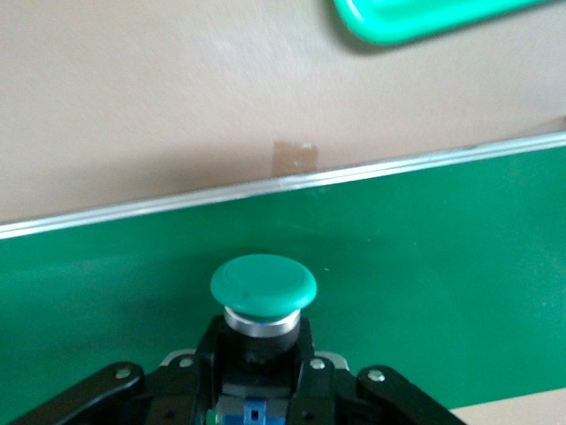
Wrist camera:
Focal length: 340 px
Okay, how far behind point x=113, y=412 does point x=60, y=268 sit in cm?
5.9 cm

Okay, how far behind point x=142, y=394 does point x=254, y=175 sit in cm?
11.7 cm

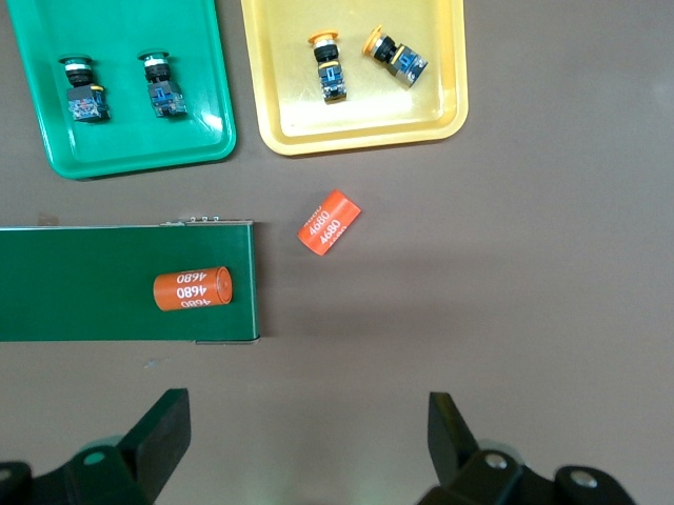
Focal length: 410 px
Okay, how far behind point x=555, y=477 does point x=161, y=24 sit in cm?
42.0 cm

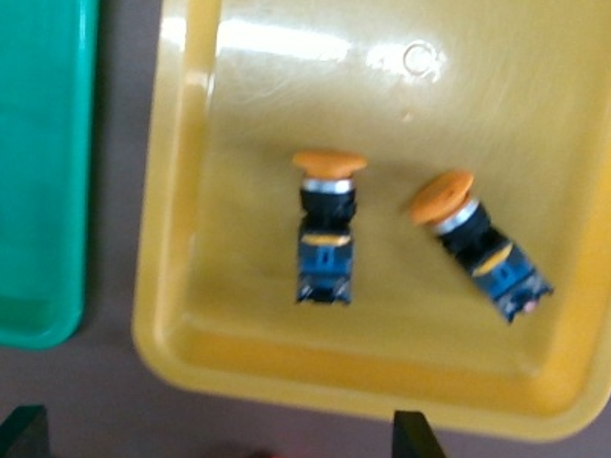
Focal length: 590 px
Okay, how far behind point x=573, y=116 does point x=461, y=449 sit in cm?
5.0 cm

